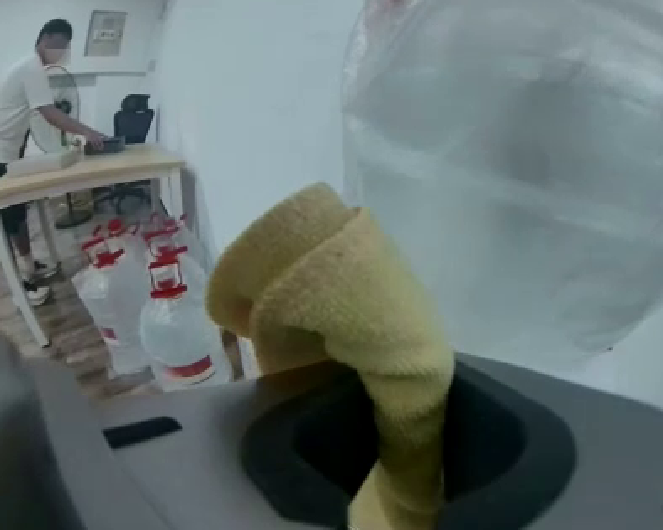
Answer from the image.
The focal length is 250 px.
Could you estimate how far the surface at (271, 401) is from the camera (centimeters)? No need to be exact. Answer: 7 cm
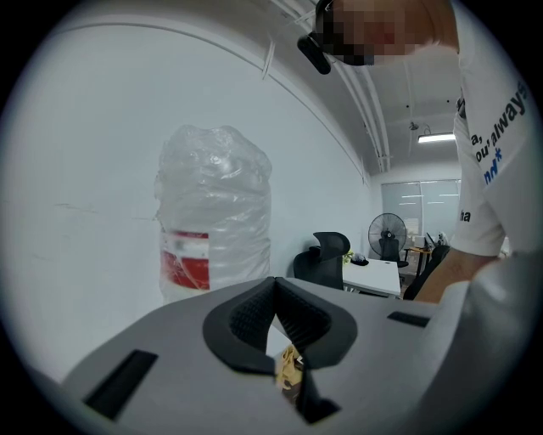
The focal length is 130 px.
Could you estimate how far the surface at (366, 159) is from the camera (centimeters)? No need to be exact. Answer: 267 cm
